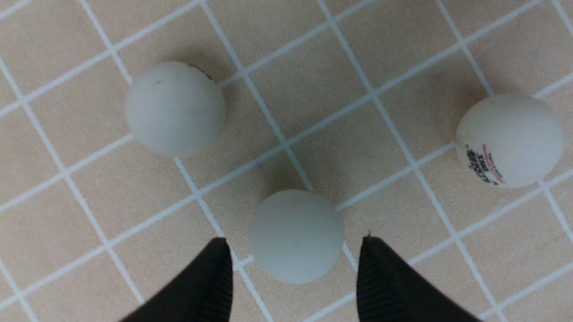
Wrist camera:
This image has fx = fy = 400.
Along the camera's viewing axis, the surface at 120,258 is 19 cm out.
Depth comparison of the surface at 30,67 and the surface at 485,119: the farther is the surface at 30,67.
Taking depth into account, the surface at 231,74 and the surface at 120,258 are 10 cm apart.
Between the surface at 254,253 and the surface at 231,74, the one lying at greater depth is the surface at 231,74.
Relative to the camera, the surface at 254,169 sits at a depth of 19 cm.
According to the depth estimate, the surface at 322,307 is 19 cm from the camera.
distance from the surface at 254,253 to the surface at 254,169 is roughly 4 cm
